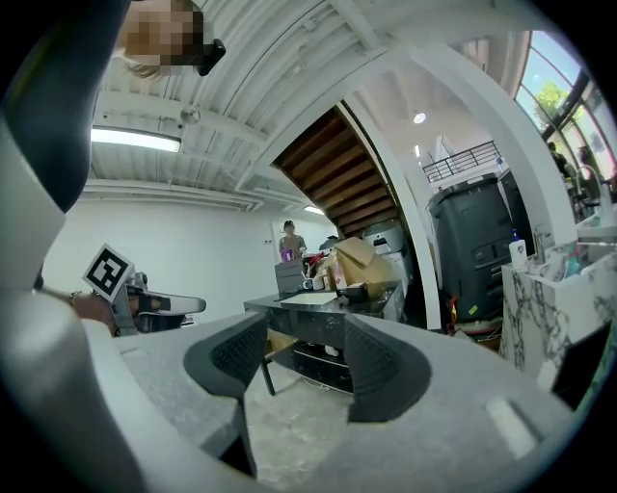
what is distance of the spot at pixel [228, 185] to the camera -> 2.52 m
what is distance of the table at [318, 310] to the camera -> 0.57 m
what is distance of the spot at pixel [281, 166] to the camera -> 2.14 m
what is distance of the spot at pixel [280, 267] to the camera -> 1.69 m
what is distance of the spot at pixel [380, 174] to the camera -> 1.89 m
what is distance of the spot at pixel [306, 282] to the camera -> 1.13 m
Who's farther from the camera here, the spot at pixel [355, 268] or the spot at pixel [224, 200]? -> The spot at pixel [224, 200]
